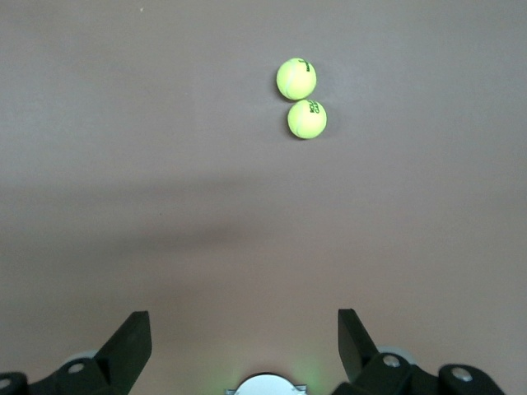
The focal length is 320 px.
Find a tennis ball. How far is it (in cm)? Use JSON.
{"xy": [295, 76], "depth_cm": 52.0}
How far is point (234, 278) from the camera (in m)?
0.663
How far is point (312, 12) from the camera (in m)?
0.557
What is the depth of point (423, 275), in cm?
66.9
